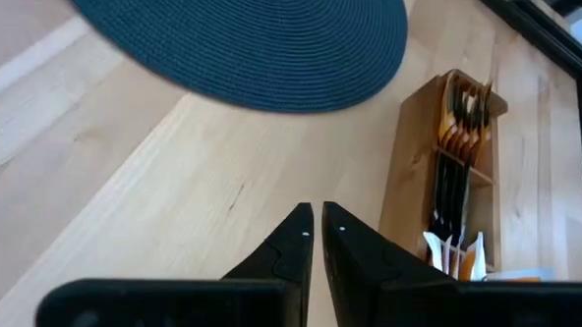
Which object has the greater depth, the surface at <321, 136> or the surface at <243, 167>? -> The surface at <321, 136>.
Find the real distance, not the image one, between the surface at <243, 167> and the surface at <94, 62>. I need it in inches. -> Around 5.0 inches.
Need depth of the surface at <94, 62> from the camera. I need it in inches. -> Around 8.7 inches.
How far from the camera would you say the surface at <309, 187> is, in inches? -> Around 10.0 inches.
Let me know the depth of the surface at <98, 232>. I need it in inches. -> Around 7.2 inches.
